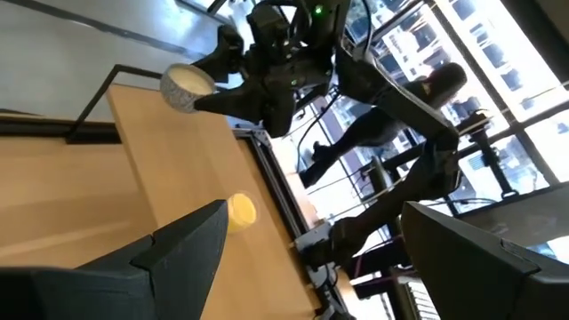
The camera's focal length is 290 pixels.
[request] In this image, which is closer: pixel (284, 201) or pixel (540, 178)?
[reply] pixel (284, 201)
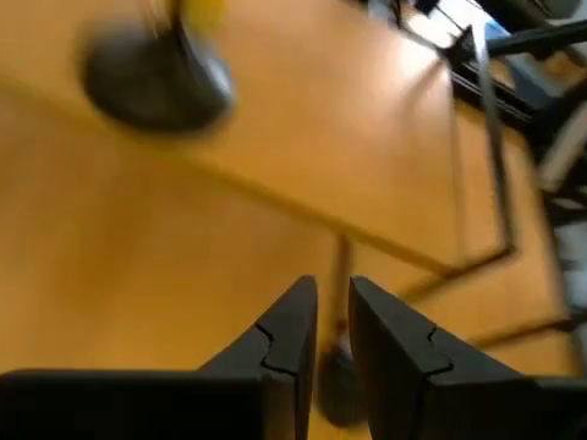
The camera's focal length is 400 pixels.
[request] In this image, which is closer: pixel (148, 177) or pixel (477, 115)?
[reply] pixel (148, 177)
